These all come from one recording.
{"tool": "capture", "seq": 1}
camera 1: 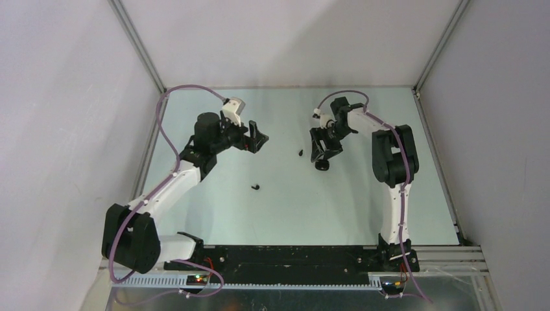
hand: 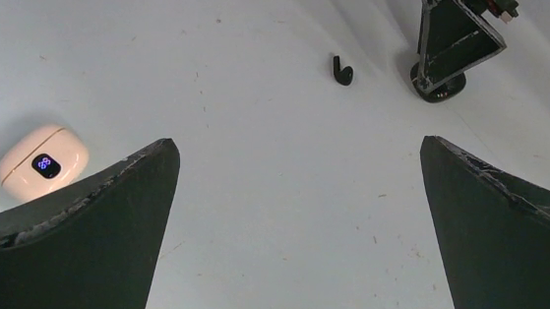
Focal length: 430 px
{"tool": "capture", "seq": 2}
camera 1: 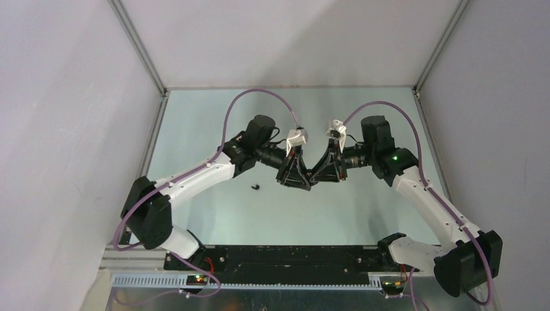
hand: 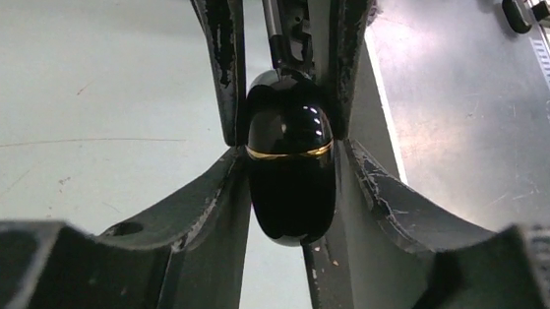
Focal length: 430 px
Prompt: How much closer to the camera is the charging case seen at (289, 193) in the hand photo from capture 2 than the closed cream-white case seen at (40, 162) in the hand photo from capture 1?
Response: 7.1 in

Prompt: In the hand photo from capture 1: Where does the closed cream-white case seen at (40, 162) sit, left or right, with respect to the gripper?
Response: left

